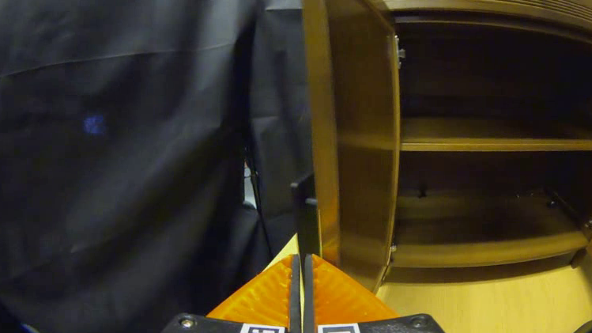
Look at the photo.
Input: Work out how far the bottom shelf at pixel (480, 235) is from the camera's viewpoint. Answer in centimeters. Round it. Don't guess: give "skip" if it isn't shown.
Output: It's 48 cm away.
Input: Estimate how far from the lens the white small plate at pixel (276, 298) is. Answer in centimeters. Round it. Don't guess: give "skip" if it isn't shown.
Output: skip
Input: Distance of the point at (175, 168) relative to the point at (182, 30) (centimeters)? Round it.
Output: Looks like 35 cm.
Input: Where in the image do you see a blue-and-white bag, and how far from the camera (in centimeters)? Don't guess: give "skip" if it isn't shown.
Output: skip
